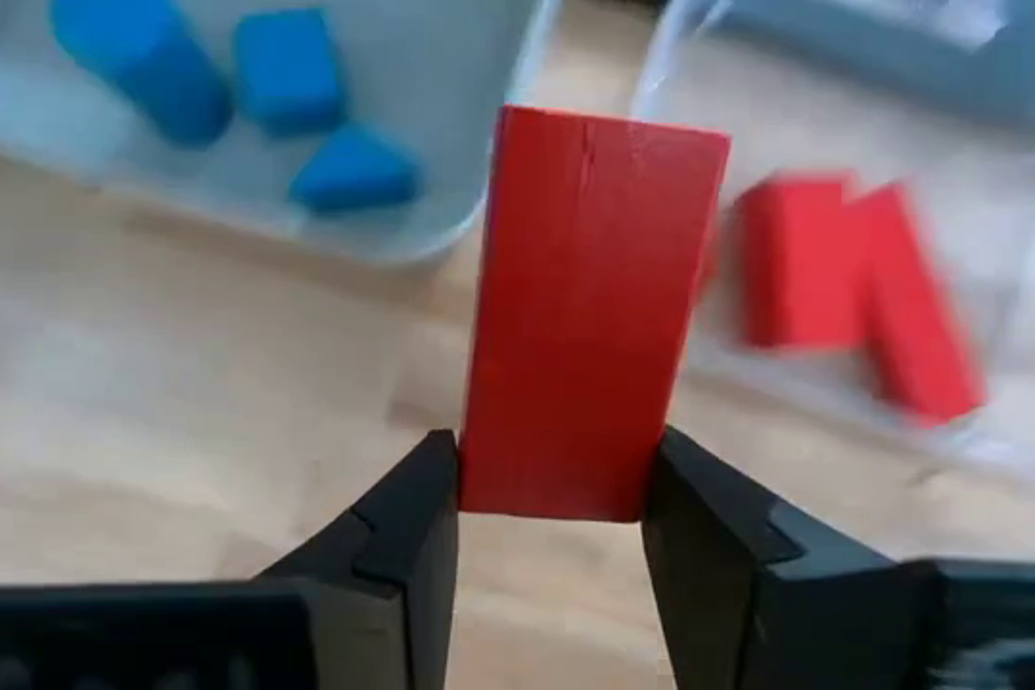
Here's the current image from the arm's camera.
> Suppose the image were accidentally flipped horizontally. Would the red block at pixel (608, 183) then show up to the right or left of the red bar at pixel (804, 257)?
Right
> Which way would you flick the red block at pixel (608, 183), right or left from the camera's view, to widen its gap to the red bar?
Left
